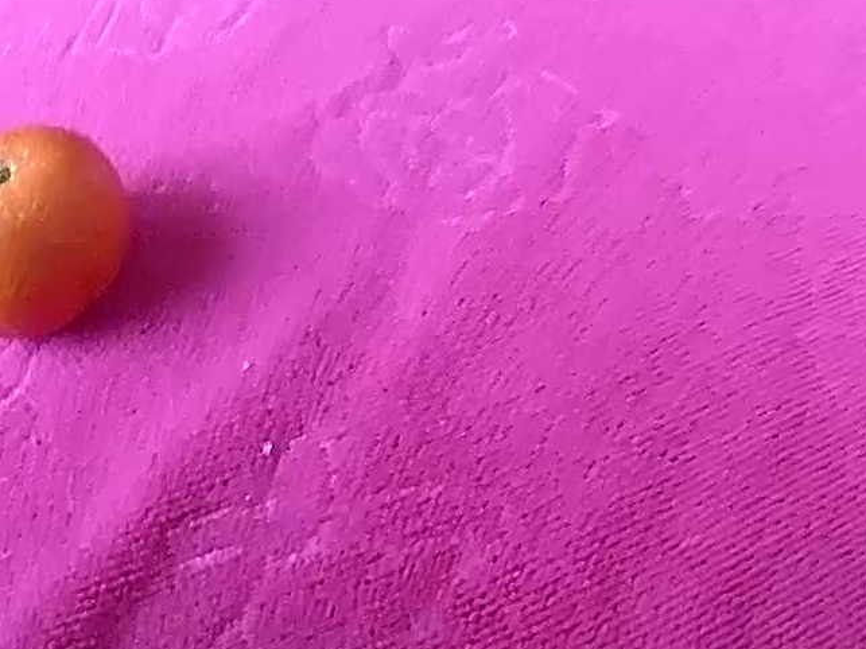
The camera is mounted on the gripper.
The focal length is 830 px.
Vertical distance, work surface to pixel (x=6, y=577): 0 millimeters
